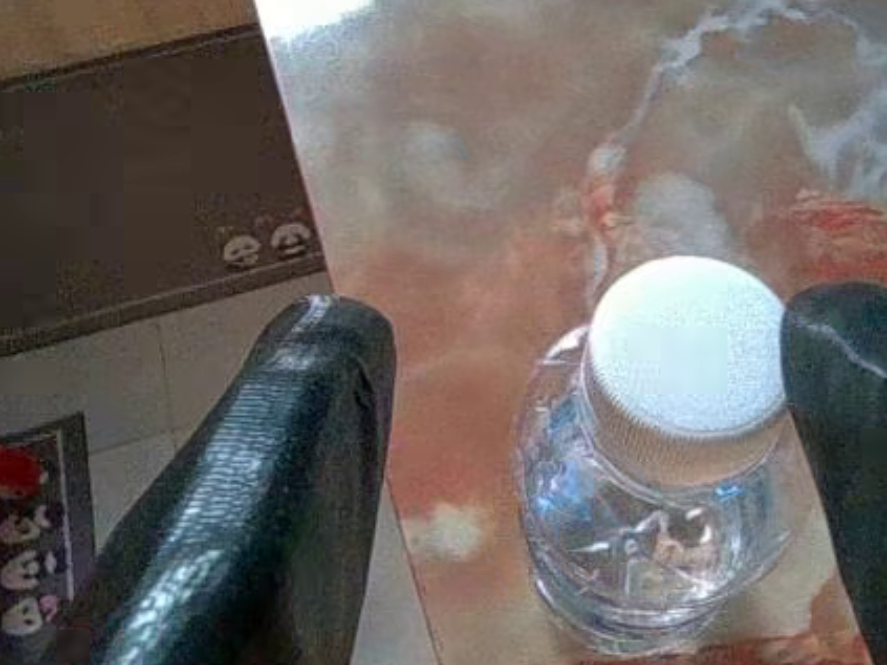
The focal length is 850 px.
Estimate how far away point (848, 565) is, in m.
0.088
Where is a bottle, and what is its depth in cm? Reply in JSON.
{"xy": [655, 466], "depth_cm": 11.0}
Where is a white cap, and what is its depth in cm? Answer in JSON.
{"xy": [682, 372], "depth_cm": 10.4}
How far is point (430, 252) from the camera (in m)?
0.274
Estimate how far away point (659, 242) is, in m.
0.276
